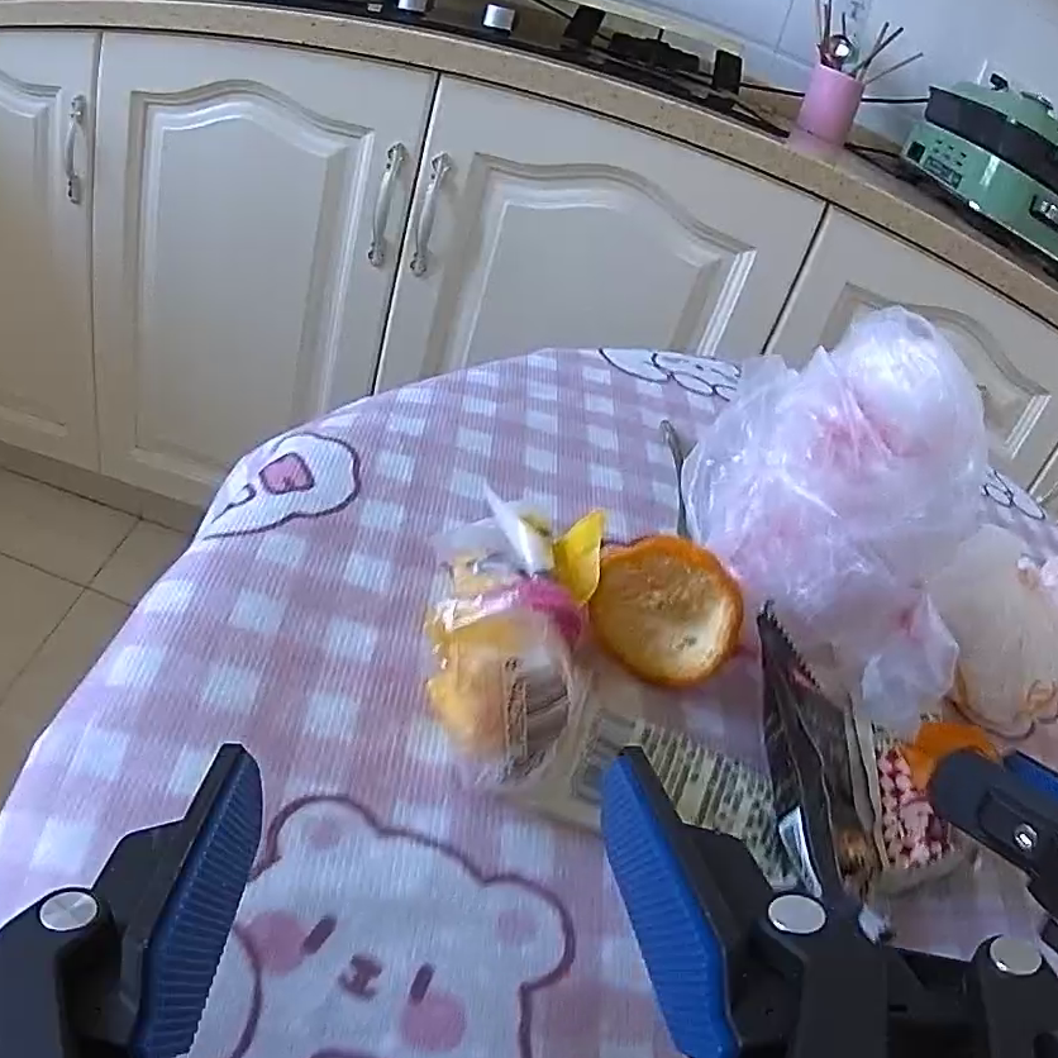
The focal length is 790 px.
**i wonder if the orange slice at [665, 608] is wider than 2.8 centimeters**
yes

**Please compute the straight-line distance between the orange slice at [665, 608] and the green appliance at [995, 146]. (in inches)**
roughly 36.8 inches

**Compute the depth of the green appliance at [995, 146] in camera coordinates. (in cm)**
roughly 66.0 centimeters

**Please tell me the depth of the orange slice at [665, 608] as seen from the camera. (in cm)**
roughly 20.1 centimeters

